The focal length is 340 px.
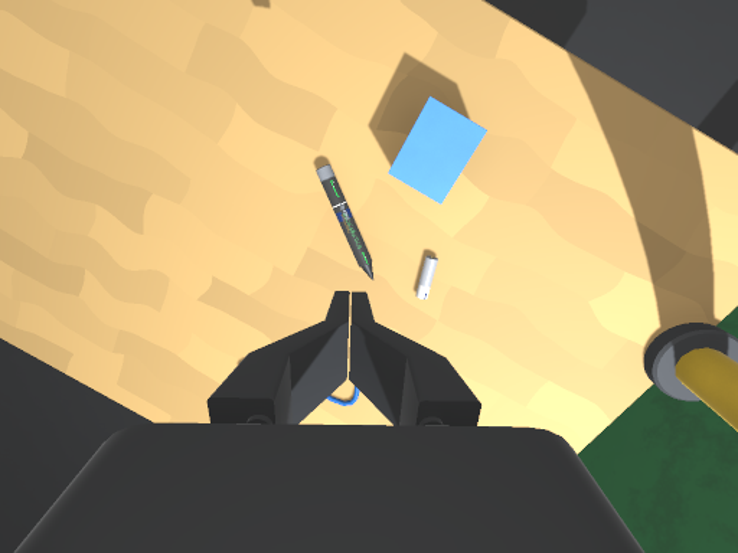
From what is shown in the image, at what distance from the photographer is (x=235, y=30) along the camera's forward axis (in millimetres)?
357

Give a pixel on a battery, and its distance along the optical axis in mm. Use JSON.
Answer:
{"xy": [427, 277], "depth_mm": 394}

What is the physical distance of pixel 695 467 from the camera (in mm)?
593

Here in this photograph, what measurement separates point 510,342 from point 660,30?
3.062 feet

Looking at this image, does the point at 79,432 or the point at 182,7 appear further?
the point at 79,432

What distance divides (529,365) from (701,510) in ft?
1.48

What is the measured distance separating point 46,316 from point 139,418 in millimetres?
1216

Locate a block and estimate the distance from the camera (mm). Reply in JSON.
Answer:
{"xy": [437, 150], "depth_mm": 302}

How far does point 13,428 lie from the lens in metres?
1.62

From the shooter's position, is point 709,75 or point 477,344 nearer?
point 477,344

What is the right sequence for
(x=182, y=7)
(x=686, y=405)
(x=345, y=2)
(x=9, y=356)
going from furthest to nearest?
(x=9, y=356), (x=686, y=405), (x=182, y=7), (x=345, y=2)

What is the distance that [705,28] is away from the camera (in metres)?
0.81

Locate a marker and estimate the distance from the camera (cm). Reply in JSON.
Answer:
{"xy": [345, 218], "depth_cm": 38.4}

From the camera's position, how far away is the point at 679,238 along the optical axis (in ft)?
1.17

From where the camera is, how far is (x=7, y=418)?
160.3 centimetres

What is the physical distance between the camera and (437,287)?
411 millimetres

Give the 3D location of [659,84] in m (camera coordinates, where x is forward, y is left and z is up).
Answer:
(0.851, -0.717, 0.475)

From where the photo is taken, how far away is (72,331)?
517mm

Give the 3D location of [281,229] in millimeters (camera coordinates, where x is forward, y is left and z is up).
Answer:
(417, 106, 57)

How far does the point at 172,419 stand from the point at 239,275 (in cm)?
28.5
